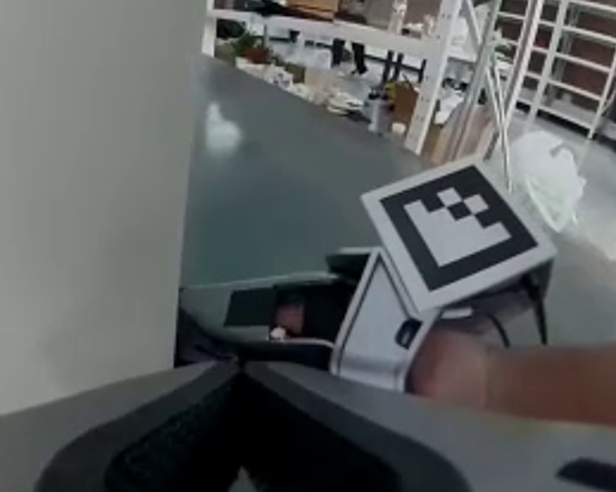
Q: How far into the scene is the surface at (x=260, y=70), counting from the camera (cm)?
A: Roughly 211.8 cm
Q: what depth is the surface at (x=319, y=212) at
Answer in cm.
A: Roughly 65.9 cm
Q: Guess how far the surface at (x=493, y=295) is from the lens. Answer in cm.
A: Roughly 15.8 cm
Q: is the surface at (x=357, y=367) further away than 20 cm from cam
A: No
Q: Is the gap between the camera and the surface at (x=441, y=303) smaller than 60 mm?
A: No
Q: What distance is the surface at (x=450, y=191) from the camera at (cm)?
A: Roughly 16.1 cm
